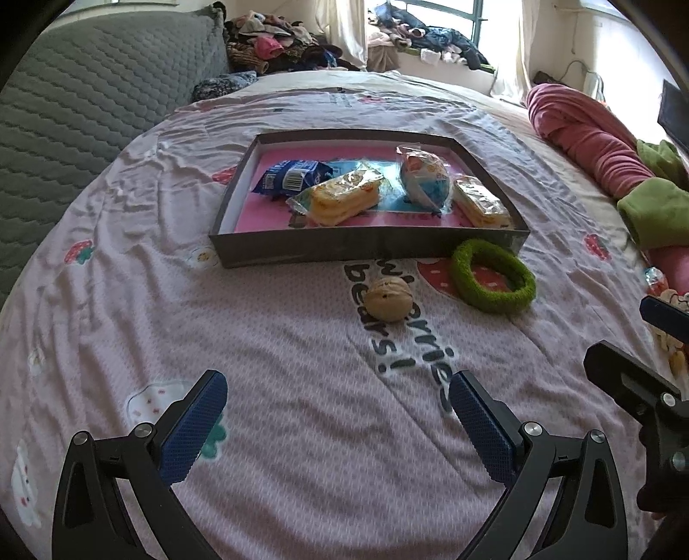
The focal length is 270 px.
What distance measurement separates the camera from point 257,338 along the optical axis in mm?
176

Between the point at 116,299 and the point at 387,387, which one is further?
the point at 116,299

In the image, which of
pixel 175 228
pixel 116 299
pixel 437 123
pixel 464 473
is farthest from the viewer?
pixel 437 123

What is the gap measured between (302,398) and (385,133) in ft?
1.21

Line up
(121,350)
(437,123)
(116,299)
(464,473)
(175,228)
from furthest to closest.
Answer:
1. (437,123)
2. (175,228)
3. (116,299)
4. (121,350)
5. (464,473)

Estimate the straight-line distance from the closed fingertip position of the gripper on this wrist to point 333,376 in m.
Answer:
0.03

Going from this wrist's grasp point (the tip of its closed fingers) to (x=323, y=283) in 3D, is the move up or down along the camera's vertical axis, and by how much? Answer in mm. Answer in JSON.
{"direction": "up", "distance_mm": 44}

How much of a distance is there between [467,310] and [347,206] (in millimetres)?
139

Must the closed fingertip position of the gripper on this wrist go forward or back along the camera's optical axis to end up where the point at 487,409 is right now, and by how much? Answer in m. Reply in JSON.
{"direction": "back", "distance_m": 0.052}

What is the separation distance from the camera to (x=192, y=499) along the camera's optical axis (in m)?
0.10

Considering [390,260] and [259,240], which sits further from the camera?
[390,260]

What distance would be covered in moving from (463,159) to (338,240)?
0.27m

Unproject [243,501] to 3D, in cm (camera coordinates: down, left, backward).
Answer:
(11.3, 5.3, -10.6)

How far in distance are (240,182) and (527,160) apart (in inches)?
21.23

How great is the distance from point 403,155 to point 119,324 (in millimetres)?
316

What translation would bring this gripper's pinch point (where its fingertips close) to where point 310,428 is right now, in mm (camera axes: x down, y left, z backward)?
(42, 17, -8)

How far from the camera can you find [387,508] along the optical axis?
0.347 feet

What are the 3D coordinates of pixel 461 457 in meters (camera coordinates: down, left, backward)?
(0.093, -0.070, -0.121)

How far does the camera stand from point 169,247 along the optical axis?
0.751 ft

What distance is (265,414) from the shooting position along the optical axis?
0.14 m

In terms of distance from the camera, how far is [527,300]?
0.18 m

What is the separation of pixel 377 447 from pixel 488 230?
0.20 m

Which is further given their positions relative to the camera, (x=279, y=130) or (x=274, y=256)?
(x=279, y=130)

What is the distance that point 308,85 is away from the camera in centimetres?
76.2

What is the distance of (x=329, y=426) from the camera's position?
139 millimetres

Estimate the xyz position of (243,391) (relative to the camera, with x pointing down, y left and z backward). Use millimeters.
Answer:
(60, 60, -150)

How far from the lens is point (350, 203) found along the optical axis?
0.775 ft
